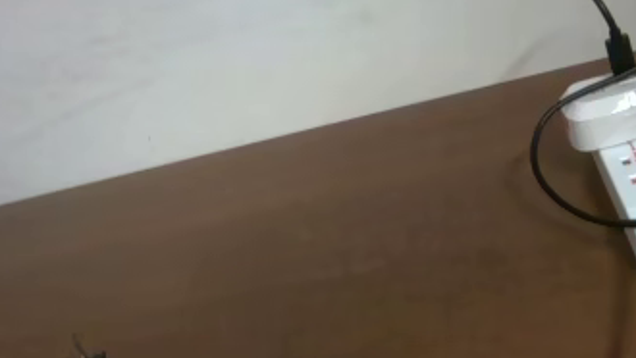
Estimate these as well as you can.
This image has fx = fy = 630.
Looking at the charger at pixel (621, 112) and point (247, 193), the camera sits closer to the charger at pixel (621, 112).
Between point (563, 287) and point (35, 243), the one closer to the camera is point (563, 287).
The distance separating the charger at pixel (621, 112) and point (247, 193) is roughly 33.1 centimeters.
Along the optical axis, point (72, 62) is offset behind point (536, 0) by 11.4 centimeters.
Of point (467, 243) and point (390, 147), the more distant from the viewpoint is point (390, 147).
